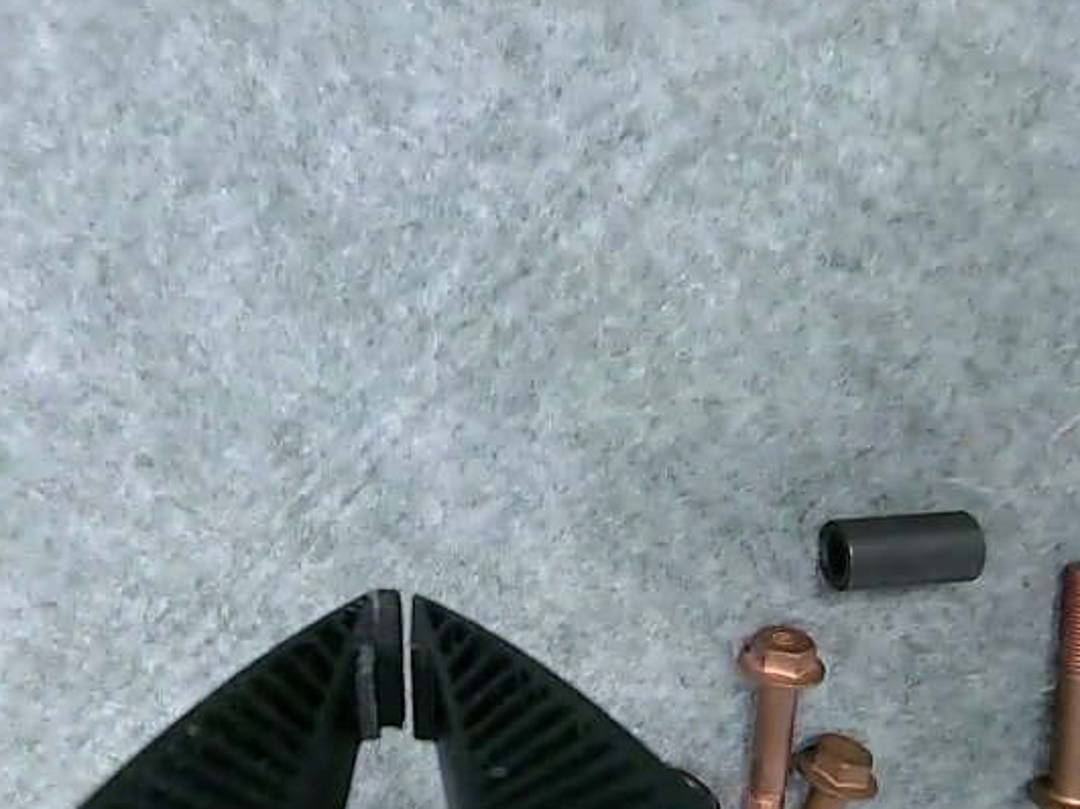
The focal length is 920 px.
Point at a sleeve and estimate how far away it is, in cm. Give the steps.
Pixel: (902, 549)
Edges: (899, 514), (904, 587)
Size in the image = √((904 − 899)² + (587 − 514)²) = 73 px
Actual size ≈ 1.7 cm
Distance = focal length × actual size ÷ size in the image = 920 × 1.7 ÷ 73 = 21.4 cm
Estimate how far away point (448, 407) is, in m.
0.21
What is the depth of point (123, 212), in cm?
19.4
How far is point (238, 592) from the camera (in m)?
0.22
